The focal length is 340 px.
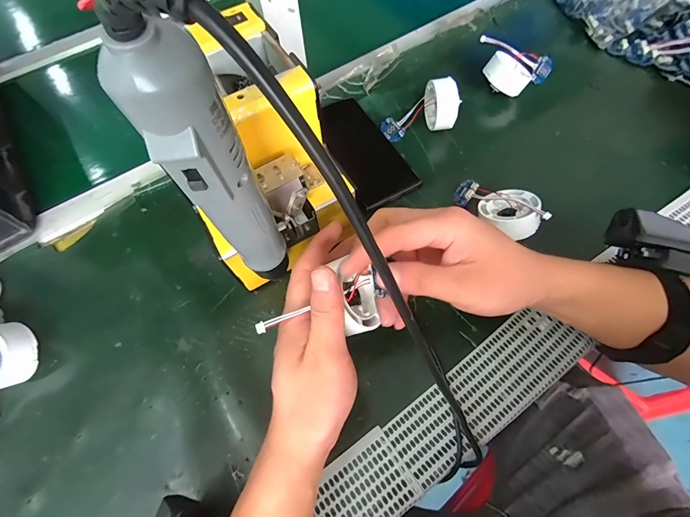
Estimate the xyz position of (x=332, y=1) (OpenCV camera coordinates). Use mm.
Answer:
(-35, -697, 923)

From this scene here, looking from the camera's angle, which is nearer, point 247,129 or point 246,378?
point 247,129

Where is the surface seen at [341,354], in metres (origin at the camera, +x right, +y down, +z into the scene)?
(-0.002, 0.058, 0.204)

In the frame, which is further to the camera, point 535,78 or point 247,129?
point 535,78

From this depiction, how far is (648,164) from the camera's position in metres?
0.387

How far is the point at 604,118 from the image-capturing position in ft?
1.347

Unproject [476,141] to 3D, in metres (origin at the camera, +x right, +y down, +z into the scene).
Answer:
(0.157, -0.140, 0.405)

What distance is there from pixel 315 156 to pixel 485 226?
159 mm

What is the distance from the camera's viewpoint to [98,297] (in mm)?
343

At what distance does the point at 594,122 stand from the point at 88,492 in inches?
24.51

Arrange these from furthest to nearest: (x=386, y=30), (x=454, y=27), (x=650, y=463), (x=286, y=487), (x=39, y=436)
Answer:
(x=386, y=30) → (x=454, y=27) → (x=650, y=463) → (x=39, y=436) → (x=286, y=487)

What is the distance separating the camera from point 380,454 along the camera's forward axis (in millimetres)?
265

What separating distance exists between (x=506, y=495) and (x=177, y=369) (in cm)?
42.1

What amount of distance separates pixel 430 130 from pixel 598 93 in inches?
8.77

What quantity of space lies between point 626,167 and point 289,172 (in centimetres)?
38.6

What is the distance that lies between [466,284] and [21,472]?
382 millimetres

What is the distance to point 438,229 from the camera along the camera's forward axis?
8.53 inches

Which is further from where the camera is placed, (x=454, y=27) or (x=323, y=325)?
(x=454, y=27)

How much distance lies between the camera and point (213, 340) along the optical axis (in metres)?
0.308

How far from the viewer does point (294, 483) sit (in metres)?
0.199

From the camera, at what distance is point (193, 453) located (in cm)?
27.6

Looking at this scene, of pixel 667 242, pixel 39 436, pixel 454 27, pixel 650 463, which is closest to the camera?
pixel 667 242

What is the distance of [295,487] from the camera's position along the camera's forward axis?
0.199 metres
